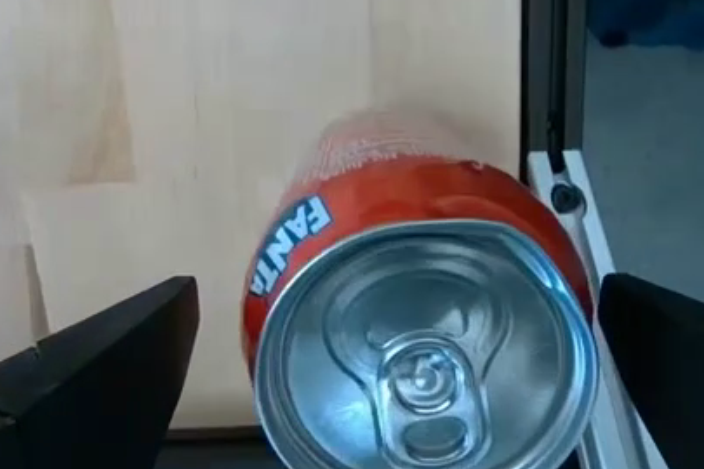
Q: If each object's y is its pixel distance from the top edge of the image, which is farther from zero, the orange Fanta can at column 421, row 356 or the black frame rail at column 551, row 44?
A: the orange Fanta can
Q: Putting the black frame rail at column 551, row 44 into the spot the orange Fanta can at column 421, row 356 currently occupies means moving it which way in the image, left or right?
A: left
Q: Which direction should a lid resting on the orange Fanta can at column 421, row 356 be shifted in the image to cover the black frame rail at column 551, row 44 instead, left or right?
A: right
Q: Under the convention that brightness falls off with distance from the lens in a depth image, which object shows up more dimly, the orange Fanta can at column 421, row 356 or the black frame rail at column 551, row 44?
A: the black frame rail
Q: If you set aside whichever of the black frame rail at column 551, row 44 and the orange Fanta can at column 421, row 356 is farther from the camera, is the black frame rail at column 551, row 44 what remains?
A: no
